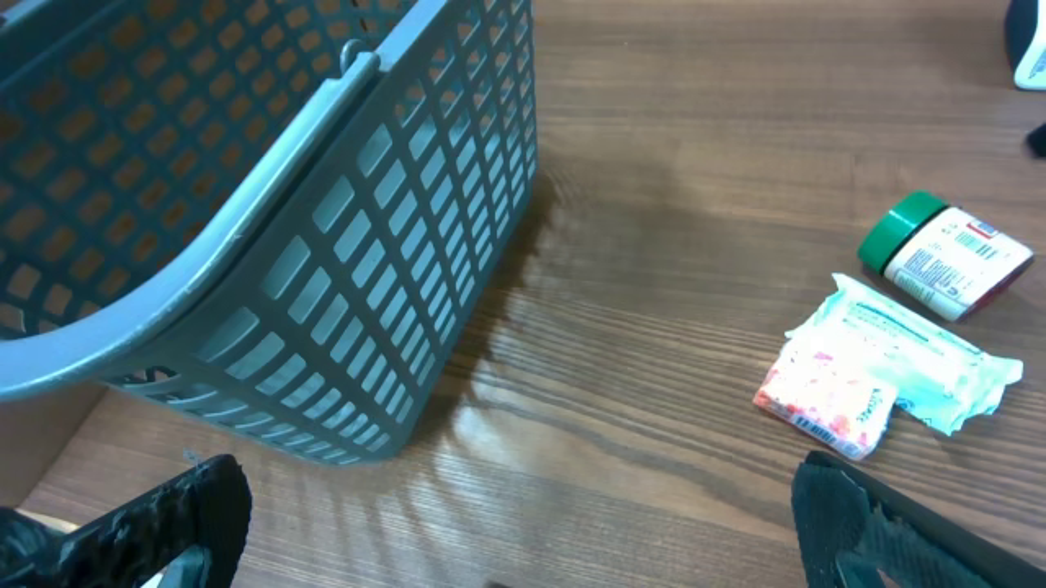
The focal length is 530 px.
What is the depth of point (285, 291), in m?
0.220
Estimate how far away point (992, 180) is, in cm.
46.8
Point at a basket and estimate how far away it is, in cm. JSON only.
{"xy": [362, 128], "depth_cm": 22.5}
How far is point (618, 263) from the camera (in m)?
0.486
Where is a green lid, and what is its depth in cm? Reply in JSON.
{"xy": [917, 209], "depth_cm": 39.1}
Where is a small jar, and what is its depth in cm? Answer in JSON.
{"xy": [938, 252], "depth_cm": 37.6}
